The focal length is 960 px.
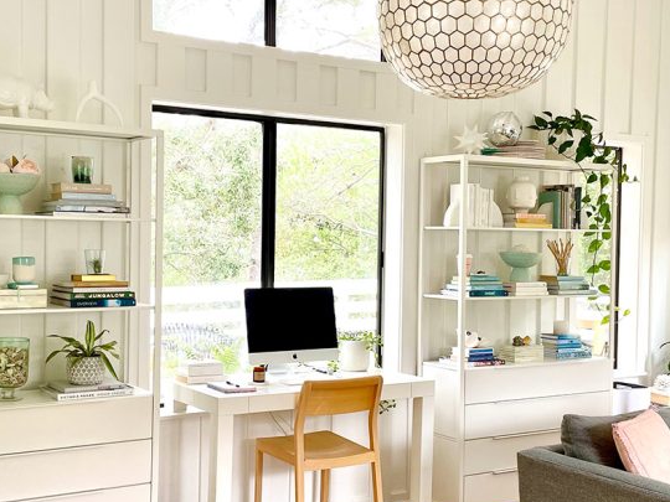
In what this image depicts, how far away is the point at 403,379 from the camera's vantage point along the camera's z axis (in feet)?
14.6

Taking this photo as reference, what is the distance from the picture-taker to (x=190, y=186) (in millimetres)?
4371

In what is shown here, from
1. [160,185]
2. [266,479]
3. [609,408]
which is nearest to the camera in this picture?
[160,185]

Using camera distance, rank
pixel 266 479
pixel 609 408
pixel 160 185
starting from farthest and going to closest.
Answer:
pixel 609 408 → pixel 266 479 → pixel 160 185

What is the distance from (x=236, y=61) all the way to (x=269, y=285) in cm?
106

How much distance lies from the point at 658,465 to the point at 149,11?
2683mm

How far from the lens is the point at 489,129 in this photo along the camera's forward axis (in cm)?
507

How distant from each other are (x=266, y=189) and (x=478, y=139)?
1129 millimetres

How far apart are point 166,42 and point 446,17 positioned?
174 cm

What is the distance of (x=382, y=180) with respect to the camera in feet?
16.3

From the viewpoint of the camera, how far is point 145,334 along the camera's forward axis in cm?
408

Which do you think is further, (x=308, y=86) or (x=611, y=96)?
(x=611, y=96)

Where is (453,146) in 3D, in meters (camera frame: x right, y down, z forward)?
(0.61, -0.54, 5.07)

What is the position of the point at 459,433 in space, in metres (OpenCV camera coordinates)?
(0.60, 0.89, 4.70)

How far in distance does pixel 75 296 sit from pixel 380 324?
1816 millimetres

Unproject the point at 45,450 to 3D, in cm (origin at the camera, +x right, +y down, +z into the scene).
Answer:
(-107, 74, 348)

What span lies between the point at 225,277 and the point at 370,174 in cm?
97

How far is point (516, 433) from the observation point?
4.91m

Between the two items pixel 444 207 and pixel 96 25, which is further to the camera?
pixel 444 207

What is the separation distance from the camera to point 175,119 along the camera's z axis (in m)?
4.32

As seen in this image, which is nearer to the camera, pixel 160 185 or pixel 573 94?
pixel 160 185

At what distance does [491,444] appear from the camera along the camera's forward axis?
15.8 feet

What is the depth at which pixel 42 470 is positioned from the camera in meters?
3.47
